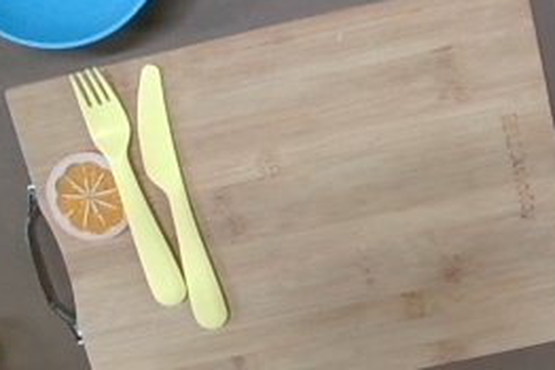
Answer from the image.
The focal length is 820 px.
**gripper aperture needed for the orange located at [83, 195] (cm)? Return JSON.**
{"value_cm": 4.4}

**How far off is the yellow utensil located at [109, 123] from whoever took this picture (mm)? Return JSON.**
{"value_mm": 507}

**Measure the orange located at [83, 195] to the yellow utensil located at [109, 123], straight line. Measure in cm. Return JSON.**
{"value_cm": 5.0}

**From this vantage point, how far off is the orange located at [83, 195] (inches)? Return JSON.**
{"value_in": 20.3}

